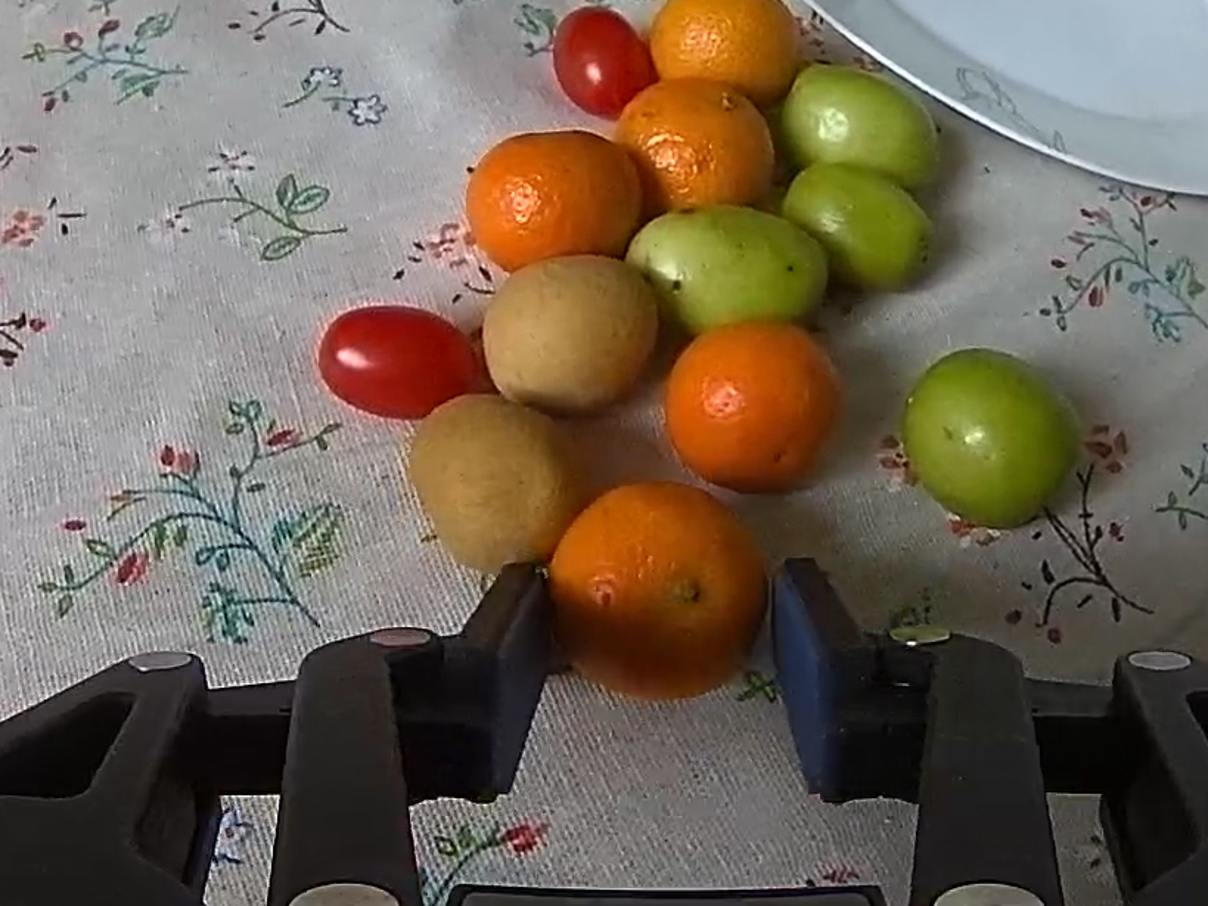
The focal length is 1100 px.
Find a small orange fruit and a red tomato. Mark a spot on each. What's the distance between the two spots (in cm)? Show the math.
Small orange fruit: pixel (654, 573), depth ≈ 14.9 cm
Red tomato: pixel (596, 53), depth ≈ 23.1 cm
Gap in the image plane ≈ 9.3 cm
Depth gap = 23.1 − 14.9 = 8.2 cm
Distance = √(gap in the image plane² + depth gap²) = √(9.3² + 8.2²) = 12.4 cm
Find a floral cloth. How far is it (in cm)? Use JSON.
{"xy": [22, 101], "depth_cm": 21.5}
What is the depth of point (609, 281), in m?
0.185
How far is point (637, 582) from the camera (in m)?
0.148
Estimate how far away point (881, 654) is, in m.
0.109
